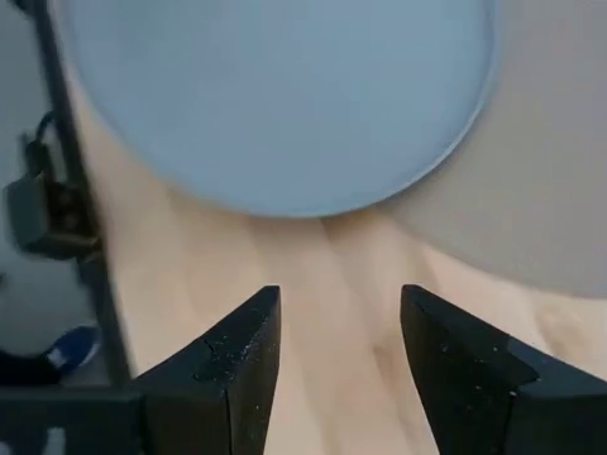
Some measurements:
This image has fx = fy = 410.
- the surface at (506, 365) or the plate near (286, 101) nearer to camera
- the surface at (506, 365)
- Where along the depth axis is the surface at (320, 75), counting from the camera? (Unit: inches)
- 10.9 in
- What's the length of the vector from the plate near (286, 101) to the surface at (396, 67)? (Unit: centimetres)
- 7.6 cm
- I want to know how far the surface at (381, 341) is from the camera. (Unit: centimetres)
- 23.9 cm
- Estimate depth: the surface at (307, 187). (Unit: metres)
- 0.264 m
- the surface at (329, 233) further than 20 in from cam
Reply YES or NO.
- NO
